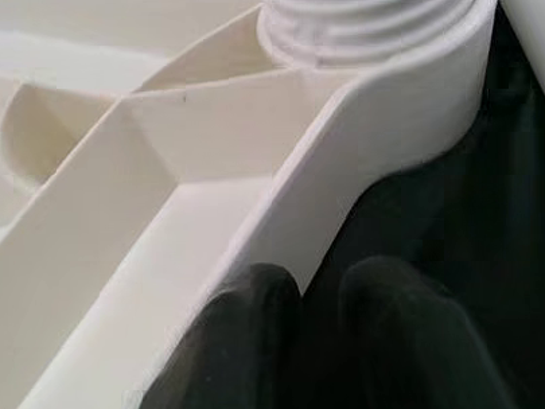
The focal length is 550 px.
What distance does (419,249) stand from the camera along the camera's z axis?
12.9 centimetres

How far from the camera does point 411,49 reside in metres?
0.120

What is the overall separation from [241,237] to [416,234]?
0.051 meters

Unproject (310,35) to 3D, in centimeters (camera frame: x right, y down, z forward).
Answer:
(0.8, -3.7, 12.1)

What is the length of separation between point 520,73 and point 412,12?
0.062 m

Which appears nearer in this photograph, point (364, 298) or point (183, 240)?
point (364, 298)

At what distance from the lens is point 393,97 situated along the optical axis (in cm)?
12.5

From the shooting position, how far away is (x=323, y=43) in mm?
121

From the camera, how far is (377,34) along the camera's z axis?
0.116m

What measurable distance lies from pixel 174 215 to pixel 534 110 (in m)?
0.105

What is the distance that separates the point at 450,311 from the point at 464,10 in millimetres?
83

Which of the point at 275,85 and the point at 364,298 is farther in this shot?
the point at 275,85

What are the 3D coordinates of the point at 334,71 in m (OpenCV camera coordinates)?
(0.014, -0.030, 0.122)

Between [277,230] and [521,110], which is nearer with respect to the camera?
[277,230]

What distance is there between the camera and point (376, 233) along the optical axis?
0.437ft

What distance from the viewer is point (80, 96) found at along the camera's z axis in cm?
15.9

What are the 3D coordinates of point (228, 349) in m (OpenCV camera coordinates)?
(-0.006, 0.018, 0.066)

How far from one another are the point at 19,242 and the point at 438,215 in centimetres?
10.1

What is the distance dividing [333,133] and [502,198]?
4.9cm

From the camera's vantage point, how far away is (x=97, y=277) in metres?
0.145

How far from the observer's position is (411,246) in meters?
0.129
